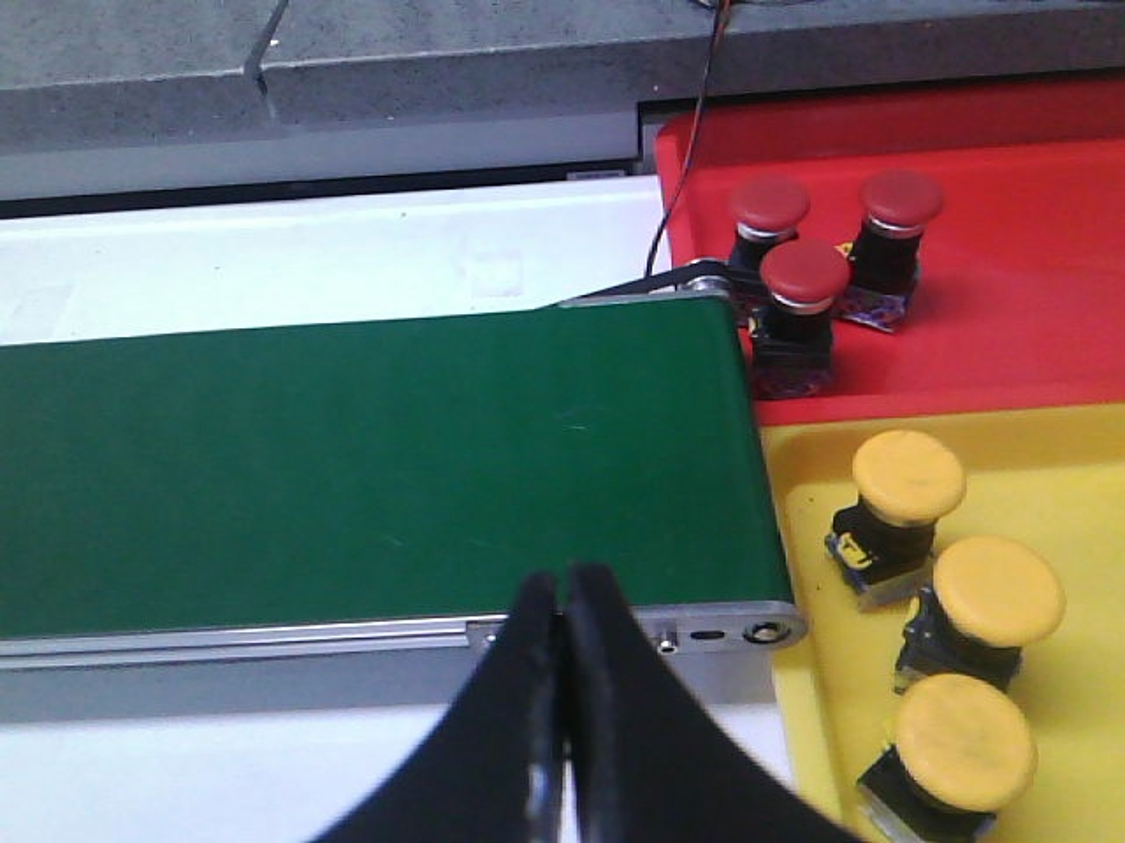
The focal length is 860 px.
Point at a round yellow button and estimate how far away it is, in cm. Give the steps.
Pixel: (962, 736)
Endpoints: (920, 785), (1008, 697)
Size in pixels = √((1008 - 920)² + (785 - 697)²) = 124 px
Actual size ≈ 3.7 cm
Distance = focal length × actual size / size in pixels = 860 × 3.7 / 124 = 25.7 cm
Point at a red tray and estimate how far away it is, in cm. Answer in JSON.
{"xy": [1016, 311], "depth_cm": 45.4}
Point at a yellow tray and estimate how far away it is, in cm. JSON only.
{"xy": [1045, 469], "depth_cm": 39.0}
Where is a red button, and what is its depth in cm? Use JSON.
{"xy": [900, 197], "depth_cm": 40.3}
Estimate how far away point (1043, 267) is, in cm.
47.2
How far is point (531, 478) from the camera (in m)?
0.330
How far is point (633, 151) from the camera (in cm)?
56.3
